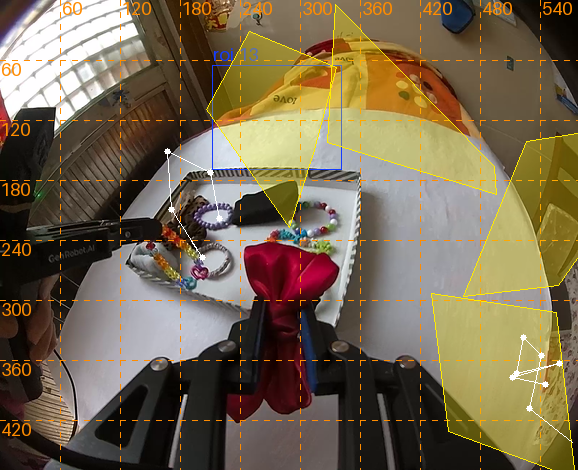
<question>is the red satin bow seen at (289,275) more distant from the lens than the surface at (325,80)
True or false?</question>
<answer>False.</answer>
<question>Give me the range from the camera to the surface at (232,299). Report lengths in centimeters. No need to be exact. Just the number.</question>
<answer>26</answer>
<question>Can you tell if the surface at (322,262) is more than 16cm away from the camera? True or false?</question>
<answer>False.</answer>
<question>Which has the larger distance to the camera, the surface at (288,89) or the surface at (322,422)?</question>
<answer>surface at (288,89)</answer>
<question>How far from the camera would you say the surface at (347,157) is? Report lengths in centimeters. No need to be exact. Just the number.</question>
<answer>34</answer>
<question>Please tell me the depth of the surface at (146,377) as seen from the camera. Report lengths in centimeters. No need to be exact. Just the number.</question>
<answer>6</answer>
